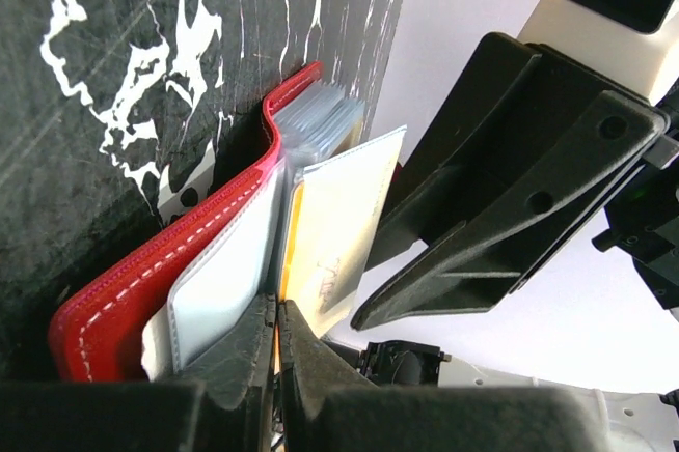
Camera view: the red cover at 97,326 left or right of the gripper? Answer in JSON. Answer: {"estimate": "left"}
